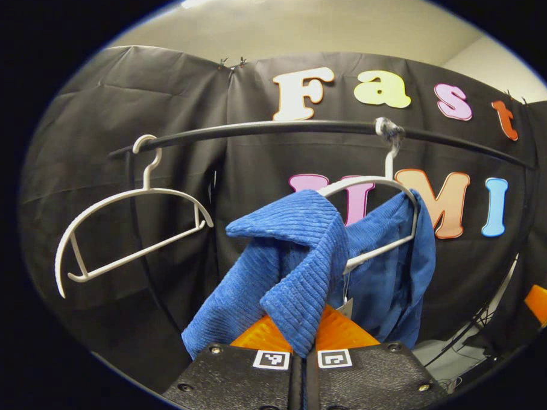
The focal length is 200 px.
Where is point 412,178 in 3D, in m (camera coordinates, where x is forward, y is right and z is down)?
(0.530, 0.469, -0.109)

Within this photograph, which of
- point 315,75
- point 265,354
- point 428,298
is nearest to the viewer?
point 265,354

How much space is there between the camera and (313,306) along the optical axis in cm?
8.7

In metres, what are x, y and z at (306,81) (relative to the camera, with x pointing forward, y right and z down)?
(0.684, 0.119, -0.625)

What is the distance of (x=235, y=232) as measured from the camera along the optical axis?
116 mm

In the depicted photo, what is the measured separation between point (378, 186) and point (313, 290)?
2.073ft

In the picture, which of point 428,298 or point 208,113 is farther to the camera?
point 208,113

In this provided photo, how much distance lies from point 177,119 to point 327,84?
637 mm

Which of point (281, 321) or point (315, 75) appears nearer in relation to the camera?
point (281, 321)

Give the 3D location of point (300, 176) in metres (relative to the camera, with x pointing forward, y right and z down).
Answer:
(0.709, 0.100, -0.120)

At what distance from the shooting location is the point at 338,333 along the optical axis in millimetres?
82

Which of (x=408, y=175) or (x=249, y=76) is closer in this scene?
(x=408, y=175)

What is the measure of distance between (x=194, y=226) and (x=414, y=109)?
3.356ft

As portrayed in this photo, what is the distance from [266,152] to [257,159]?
4.7cm

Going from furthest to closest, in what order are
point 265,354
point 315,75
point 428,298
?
point 315,75, point 428,298, point 265,354

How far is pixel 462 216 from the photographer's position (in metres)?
0.461

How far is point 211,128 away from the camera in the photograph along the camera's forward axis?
218mm

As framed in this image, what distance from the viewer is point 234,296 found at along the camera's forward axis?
110 mm

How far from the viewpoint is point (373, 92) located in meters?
0.572

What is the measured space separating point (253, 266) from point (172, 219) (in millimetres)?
639

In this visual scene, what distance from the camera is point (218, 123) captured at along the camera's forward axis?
0.812m

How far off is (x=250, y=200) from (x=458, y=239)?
872 millimetres

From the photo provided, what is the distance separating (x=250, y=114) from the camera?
79.1 centimetres
